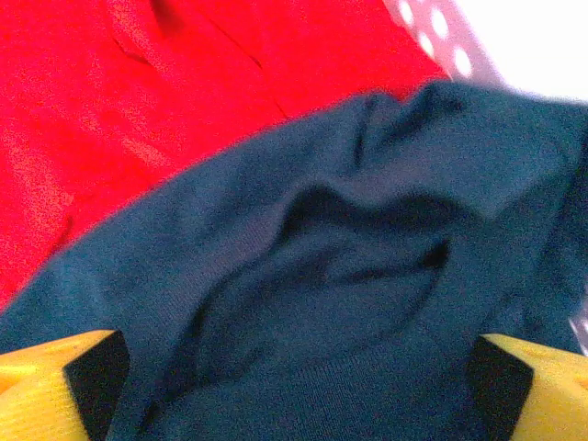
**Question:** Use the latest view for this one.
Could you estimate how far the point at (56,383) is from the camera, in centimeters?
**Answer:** 6.8

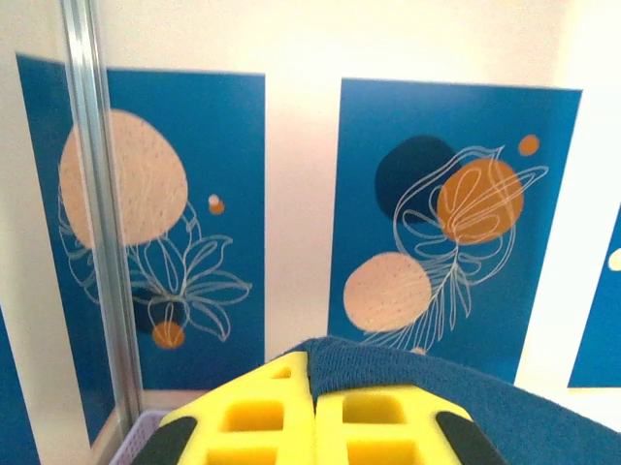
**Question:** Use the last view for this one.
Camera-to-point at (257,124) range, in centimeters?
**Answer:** 62.7

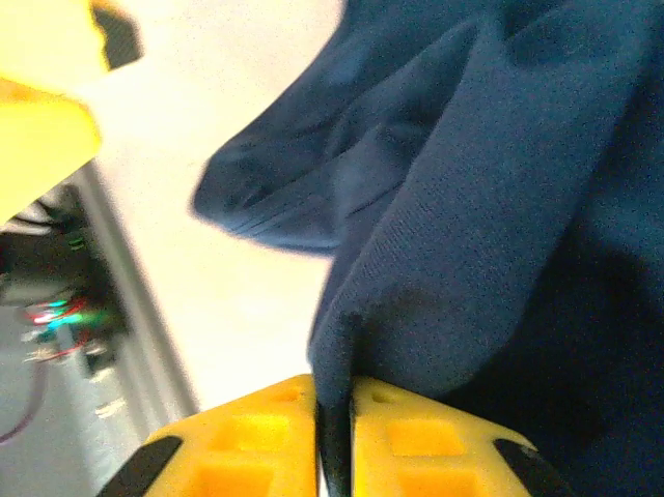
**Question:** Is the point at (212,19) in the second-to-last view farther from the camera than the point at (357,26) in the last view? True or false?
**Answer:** True

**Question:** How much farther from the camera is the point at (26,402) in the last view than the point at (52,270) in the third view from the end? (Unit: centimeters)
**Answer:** 31.9

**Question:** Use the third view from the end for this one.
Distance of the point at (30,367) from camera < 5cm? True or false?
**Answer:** False

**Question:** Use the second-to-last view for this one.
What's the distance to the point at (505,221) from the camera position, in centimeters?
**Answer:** 70.4

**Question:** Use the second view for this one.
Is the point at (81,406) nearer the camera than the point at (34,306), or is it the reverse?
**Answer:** point at (34,306)

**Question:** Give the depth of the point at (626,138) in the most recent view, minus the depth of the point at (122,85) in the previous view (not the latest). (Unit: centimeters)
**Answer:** -49.3

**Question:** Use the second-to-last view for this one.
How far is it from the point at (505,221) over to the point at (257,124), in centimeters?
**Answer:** 48.1

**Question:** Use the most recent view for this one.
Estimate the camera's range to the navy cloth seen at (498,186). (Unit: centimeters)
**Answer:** 8.8

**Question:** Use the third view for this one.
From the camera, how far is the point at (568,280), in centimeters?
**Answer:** 10.7

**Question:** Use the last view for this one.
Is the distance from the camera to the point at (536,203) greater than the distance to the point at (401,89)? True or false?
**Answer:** False

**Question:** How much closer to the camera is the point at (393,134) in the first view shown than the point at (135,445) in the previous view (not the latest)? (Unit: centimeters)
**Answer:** 60.0

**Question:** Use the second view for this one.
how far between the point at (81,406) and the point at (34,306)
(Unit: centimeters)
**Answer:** 21.8

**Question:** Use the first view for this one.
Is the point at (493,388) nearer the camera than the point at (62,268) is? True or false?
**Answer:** True

